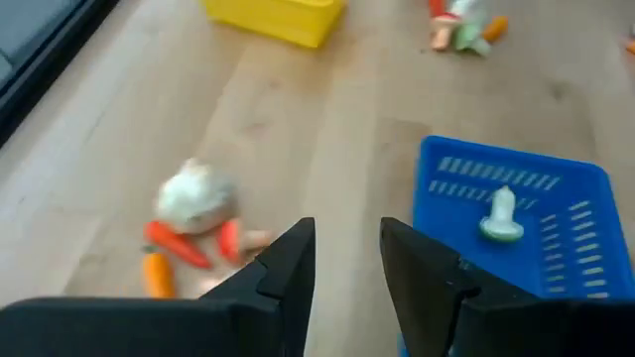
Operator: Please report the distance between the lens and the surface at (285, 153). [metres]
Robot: About 0.263 metres.
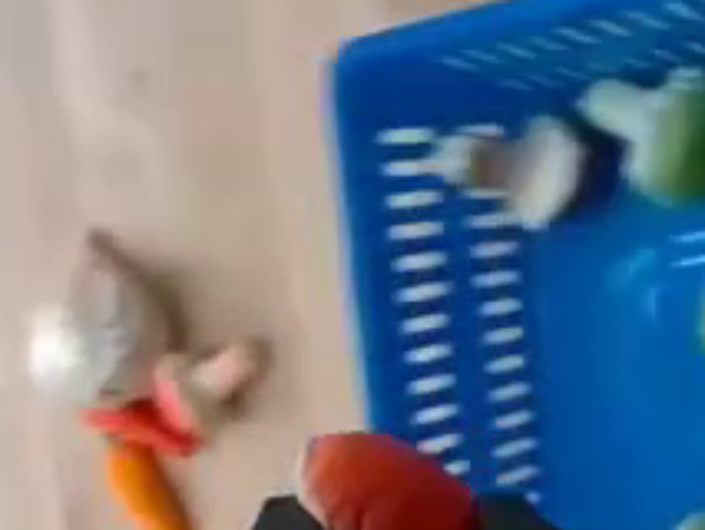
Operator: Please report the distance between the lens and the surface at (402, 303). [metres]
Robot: About 0.240 metres.
